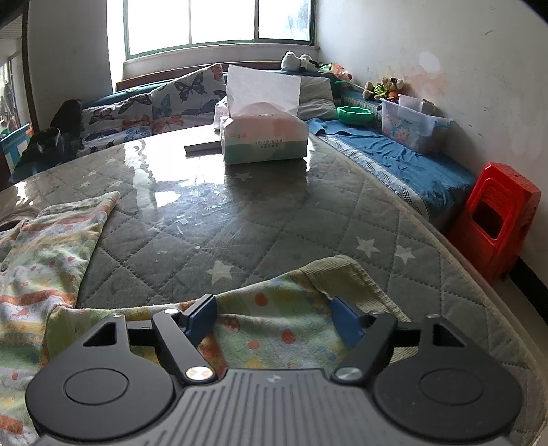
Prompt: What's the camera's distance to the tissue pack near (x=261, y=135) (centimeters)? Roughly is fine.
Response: About 33 cm from the camera.

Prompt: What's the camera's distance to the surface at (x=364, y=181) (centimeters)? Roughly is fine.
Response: About 32 cm from the camera.

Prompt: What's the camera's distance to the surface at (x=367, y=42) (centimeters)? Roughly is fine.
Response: About 164 cm from the camera.

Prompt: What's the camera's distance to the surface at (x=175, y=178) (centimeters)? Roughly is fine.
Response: About 32 cm from the camera.

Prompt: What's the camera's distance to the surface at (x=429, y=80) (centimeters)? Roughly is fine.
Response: About 125 cm from the camera.

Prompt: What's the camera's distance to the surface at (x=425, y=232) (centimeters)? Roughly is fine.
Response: About 24 cm from the camera.

